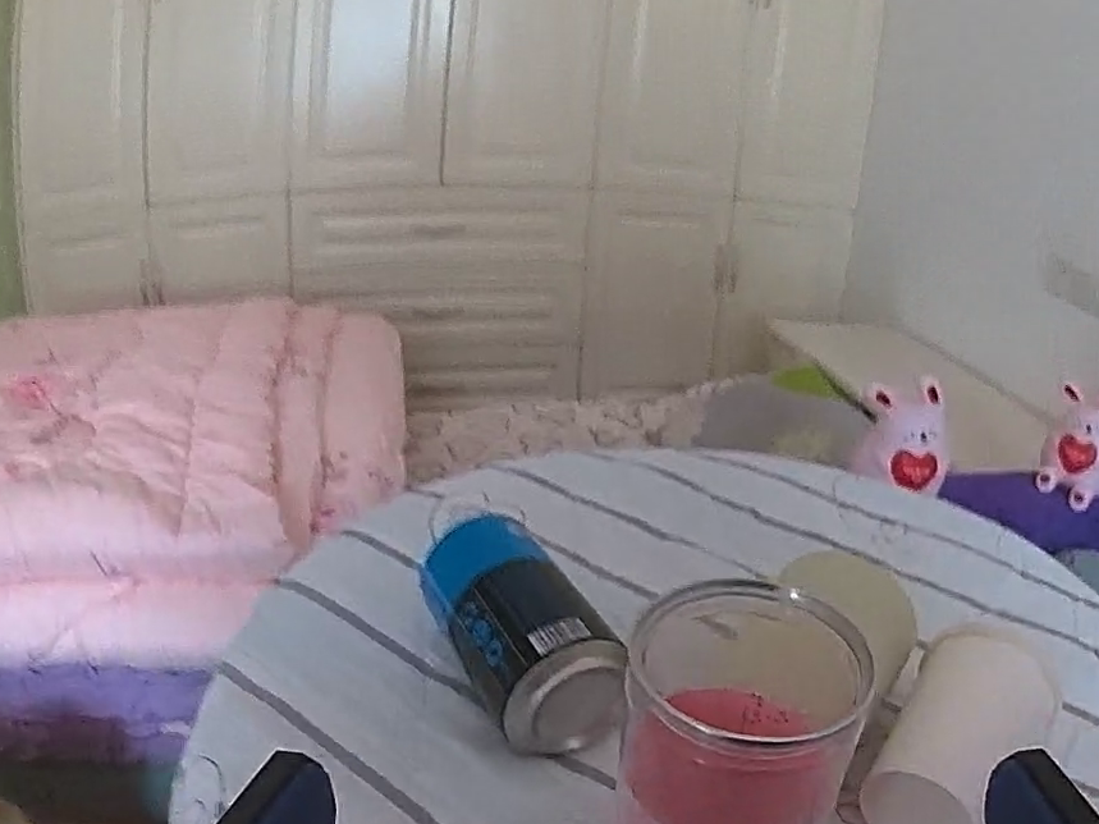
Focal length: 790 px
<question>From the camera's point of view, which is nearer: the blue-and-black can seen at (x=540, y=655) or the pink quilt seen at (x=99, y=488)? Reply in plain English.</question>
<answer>Of the blue-and-black can seen at (x=540, y=655) and the pink quilt seen at (x=99, y=488), the one in front from the camera's view is the blue-and-black can.</answer>
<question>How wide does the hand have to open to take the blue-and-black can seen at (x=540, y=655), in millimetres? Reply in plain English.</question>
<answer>Measured across, the blue-and-black can seen at (x=540, y=655) comes to 59mm.</answer>
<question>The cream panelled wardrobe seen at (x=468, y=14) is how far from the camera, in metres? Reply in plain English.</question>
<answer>Along the camera's viewing axis, the cream panelled wardrobe seen at (x=468, y=14) is 1.599m out.</answer>
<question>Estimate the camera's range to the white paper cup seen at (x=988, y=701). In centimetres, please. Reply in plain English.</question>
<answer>Looking through the camera, the white paper cup seen at (x=988, y=701) is about 30.3cm away.</answer>
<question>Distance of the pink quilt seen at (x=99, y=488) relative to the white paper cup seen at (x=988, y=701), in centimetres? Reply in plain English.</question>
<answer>A straight line from the white paper cup seen at (x=988, y=701) to the pink quilt seen at (x=99, y=488) would be 90.1cm long.</answer>
